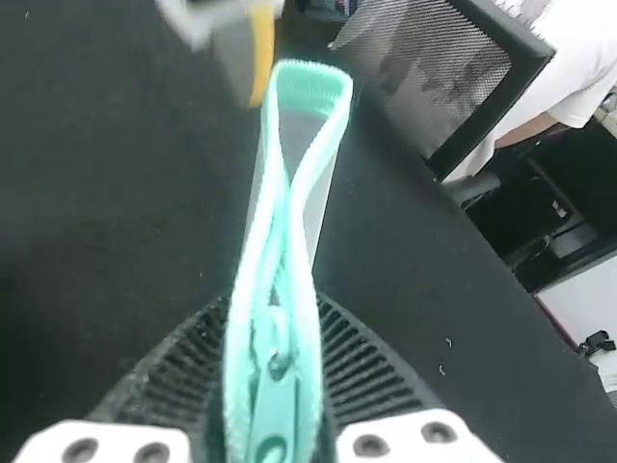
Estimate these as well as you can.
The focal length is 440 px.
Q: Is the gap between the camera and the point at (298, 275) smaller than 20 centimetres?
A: yes
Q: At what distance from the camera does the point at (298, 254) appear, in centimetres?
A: I'd say 10.5 centimetres.
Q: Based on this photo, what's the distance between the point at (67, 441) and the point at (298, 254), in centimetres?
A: Roughly 5.8 centimetres.
